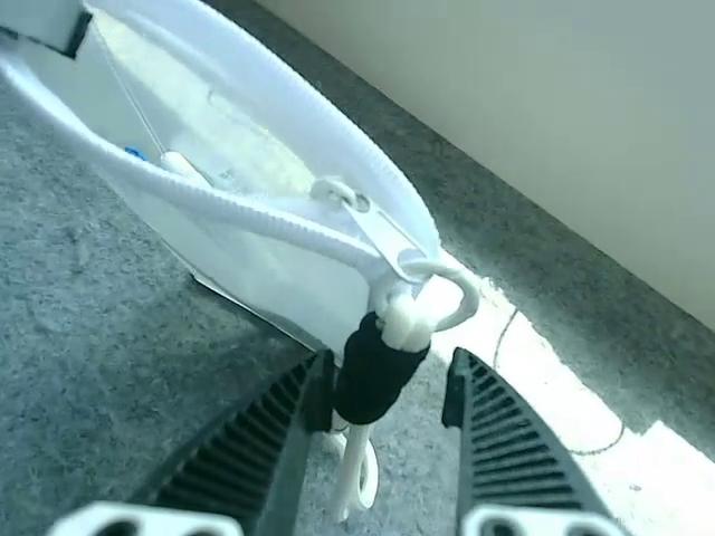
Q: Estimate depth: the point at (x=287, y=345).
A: about 29.5 centimeters
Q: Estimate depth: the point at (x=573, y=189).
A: about 42.3 centimeters
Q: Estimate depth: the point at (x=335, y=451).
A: about 26.5 centimeters
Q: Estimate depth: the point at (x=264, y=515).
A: about 7.8 centimeters
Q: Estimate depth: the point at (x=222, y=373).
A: about 27.4 centimeters
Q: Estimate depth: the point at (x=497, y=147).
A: about 44.8 centimeters
